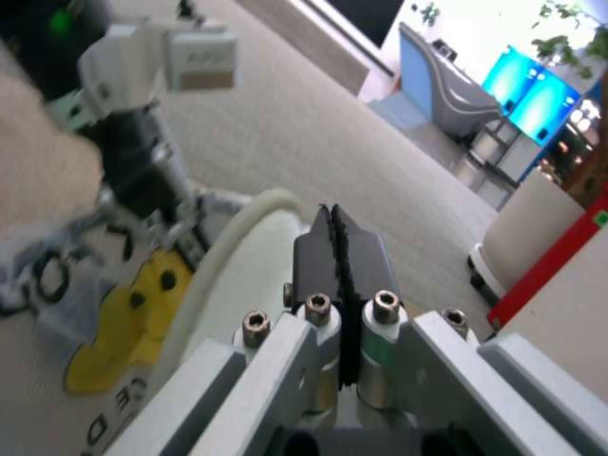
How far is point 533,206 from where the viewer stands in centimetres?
135.1

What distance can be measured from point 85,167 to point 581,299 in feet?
4.357

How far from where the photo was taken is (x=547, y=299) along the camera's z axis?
101.0cm

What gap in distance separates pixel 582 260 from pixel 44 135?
1.423m

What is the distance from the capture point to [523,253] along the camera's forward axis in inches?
53.79

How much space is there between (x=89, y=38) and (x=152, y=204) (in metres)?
0.071

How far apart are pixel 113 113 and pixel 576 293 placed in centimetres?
123.8

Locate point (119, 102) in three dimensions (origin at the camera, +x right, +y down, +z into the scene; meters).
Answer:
(-0.100, -0.050, 0.165)

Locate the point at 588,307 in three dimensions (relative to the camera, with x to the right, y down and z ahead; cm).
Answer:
(83.9, 17.9, 90.5)

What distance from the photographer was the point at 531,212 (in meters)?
1.359

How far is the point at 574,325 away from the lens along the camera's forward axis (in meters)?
0.924

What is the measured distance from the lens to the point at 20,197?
0.487m

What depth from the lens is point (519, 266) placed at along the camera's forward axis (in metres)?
1.379

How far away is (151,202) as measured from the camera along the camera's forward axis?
0.185 m

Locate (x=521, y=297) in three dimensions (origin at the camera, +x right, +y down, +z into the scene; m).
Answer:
(0.870, 0.212, 1.229)

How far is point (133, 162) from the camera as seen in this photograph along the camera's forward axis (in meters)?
0.172
